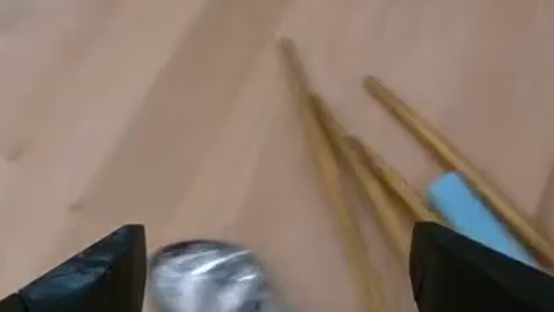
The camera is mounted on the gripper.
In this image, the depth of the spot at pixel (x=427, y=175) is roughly two hundred thirty-seven millimetres.
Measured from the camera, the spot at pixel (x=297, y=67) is two hundred sixty-eight millimetres away.
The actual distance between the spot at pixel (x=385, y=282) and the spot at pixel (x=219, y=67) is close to one hundred thirty-three millimetres.
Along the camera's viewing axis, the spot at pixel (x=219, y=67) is two hundred seventy-six millimetres out.
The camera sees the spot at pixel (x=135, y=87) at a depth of two hundred seventy-nine millimetres.
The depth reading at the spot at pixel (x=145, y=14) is three hundred millimetres.
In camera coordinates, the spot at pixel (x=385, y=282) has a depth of two hundred twenty millimetres.
